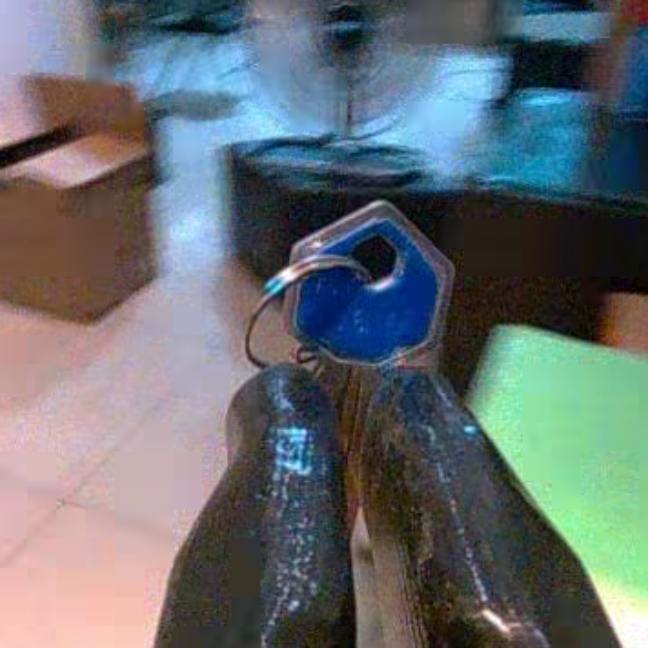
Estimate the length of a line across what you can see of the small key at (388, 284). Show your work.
Physical span ≈ 2.1 cm
Edges: (307, 278), (450, 289)
Span in the image = sqrt((450 - 307)^2 + (289 - 278)^2) = 143 px
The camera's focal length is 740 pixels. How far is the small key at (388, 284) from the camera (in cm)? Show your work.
Depth = focal length * physical span / span in the image = 740 * 2.1 / 143 = 10.9 cm
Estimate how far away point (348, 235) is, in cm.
11.2
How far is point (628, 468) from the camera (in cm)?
44.1
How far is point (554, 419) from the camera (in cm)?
47.7
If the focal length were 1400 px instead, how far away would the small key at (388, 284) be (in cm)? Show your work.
Depth = focal length * physical span / span in the image = 1400 * 2.1 / 143 = 20.6 cm
